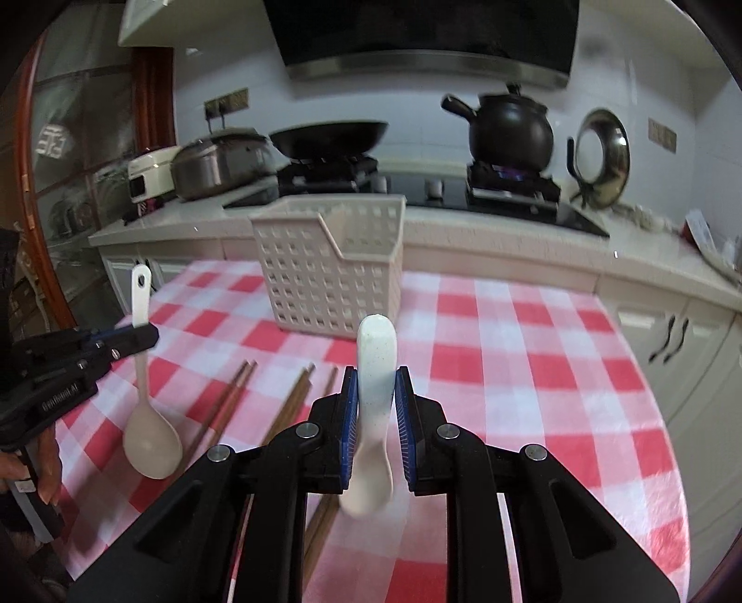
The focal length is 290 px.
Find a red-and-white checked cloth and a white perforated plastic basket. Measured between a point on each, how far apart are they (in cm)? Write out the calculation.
Red-and-white checked cloth: at (521, 365), depth ≈ 28.1 cm
White perforated plastic basket: at (330, 252), depth ≈ 26.5 cm
Difference across the image ≈ 23.4 cm
Depth difference = 28.1 - 26.5 = 1.6 cm
Total distance = √(difference across the image² + depth difference²) = √(23.4² + 1.6²) = 23.5 cm
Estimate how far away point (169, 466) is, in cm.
17.3
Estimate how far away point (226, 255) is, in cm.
55.4
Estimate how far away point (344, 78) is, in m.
0.76
